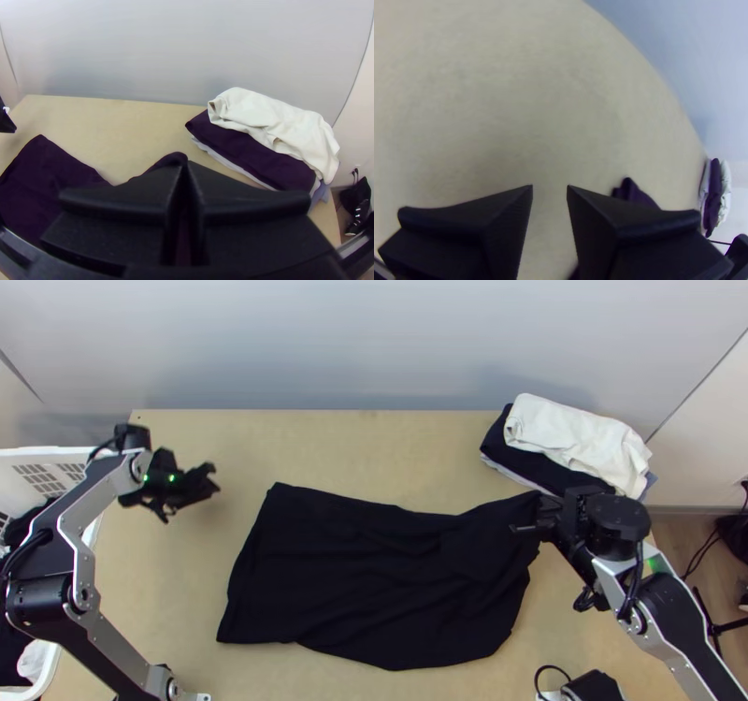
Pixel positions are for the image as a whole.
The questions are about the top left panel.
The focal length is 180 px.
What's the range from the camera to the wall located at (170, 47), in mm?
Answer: 531
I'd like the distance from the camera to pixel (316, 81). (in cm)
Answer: 52.3
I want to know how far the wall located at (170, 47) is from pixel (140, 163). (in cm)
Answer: 39.0
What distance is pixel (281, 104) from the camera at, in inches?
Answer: 14.2
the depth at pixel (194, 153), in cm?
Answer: 42.0
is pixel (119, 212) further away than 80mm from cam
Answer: no
